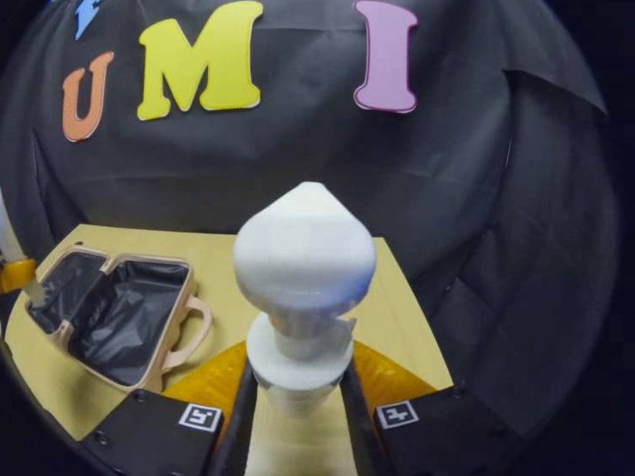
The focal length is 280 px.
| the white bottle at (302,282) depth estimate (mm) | 66 |
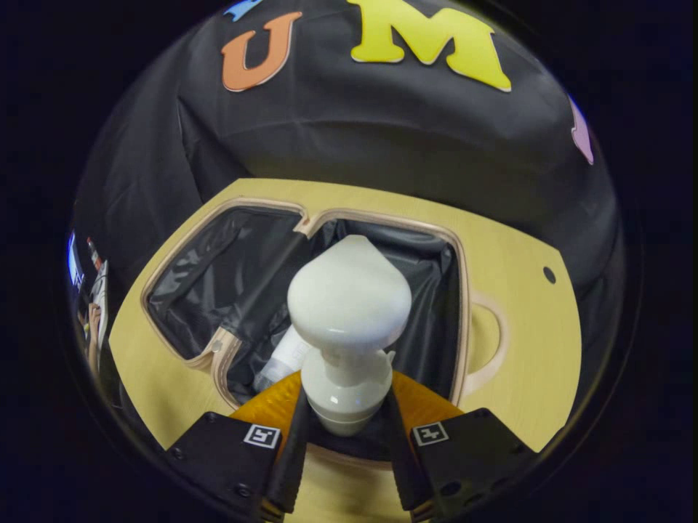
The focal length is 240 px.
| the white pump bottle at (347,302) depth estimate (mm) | 69 |
